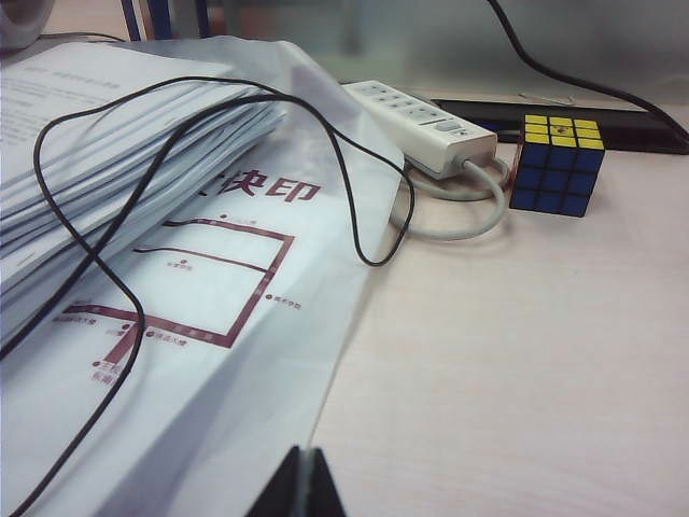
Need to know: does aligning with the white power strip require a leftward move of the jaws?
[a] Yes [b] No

b

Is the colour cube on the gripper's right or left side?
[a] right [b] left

a

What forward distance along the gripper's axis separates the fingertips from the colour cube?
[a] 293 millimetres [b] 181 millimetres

a

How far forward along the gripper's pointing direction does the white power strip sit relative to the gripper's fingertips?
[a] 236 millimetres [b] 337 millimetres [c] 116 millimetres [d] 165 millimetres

b

